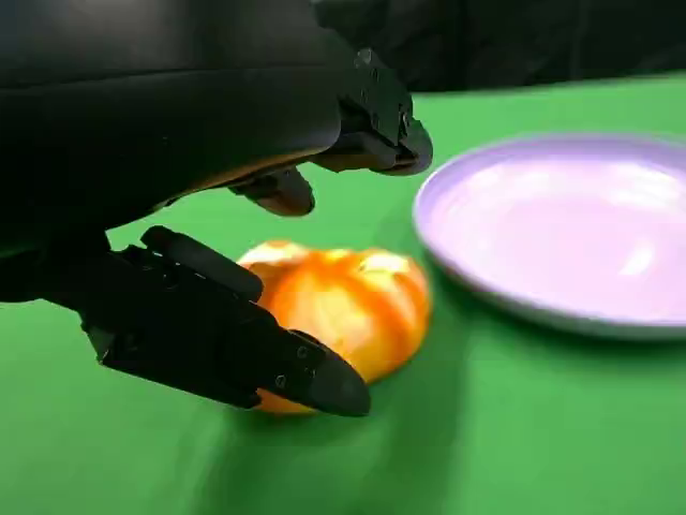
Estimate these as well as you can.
the orange-and-white striped bread z distance from camera	16.6 cm.
estimated depth of pixel column 384, row 362	16.9 cm.
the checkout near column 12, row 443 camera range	No checkout in view.
lavender plate visible	Yes.
pixel column 669, row 486 distance to camera	13.6 cm.
